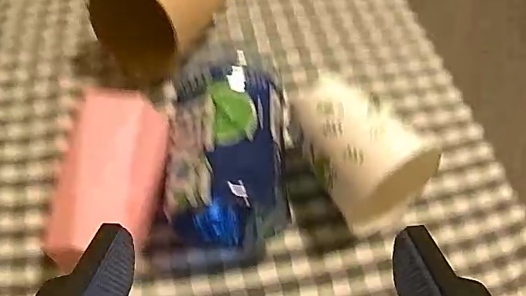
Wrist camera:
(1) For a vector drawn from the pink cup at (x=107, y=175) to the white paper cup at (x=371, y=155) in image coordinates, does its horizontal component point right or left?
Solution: right
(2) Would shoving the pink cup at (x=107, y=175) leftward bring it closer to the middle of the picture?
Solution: no
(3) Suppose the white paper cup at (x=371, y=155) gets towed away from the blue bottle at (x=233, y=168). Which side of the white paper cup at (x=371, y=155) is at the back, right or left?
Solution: left
